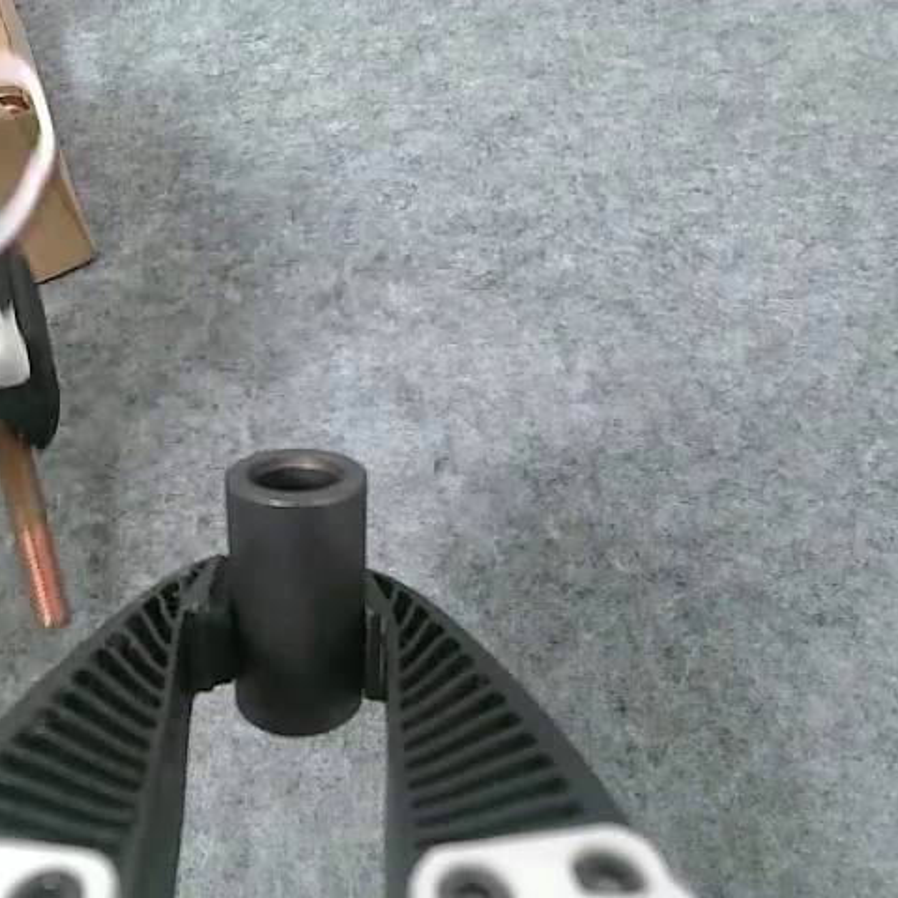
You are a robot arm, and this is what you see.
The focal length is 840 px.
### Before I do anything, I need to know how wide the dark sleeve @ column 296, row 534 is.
Approx. 2.1 centimetres.

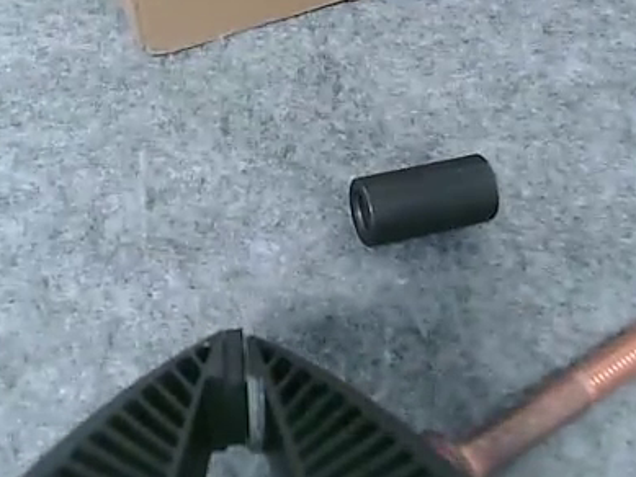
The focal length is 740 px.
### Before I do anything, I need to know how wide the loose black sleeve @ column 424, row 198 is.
Approx. 1.8 centimetres.

